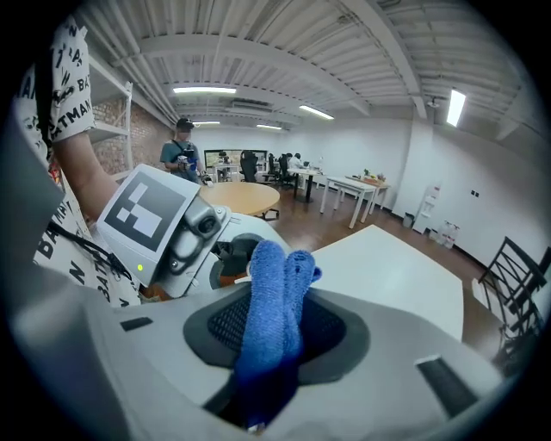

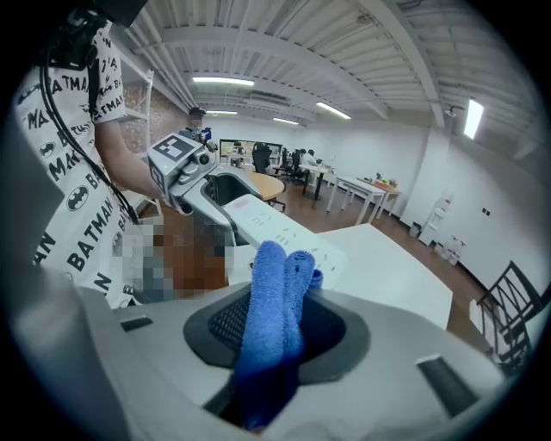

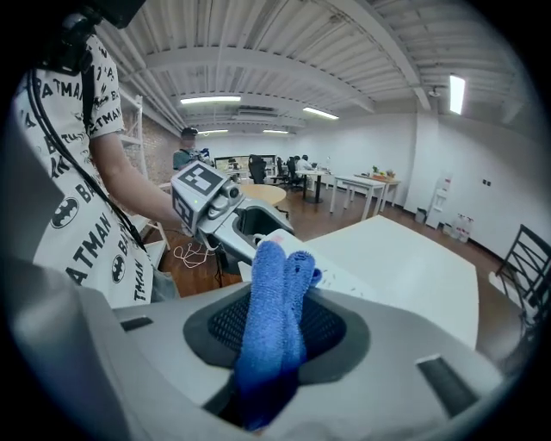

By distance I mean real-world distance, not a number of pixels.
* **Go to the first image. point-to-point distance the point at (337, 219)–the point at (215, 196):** 2365 millimeters
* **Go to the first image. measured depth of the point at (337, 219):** 2559 millimeters
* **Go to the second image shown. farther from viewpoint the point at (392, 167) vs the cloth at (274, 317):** the point at (392, 167)
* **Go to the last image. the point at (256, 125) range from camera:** 4885 millimeters
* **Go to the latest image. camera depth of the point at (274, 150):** 5653 millimeters
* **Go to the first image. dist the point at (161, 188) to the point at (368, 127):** 4868 millimeters
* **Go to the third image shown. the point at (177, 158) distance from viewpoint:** 1232 millimeters
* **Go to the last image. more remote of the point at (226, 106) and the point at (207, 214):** the point at (226, 106)
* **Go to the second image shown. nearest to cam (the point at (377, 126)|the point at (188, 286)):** the point at (188, 286)
